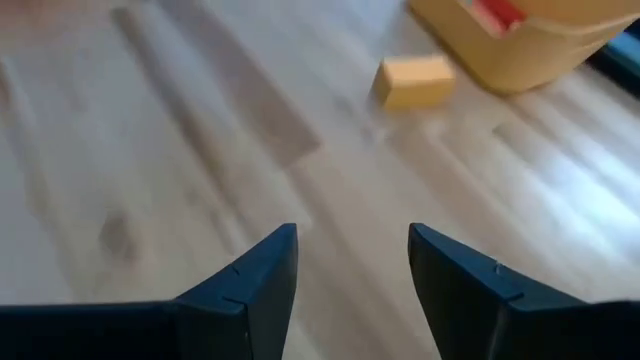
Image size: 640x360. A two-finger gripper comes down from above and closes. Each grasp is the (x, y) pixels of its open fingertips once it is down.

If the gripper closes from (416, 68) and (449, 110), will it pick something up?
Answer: Yes

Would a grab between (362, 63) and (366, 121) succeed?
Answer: No

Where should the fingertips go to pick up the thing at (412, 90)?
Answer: [[364, 93], [454, 93]]

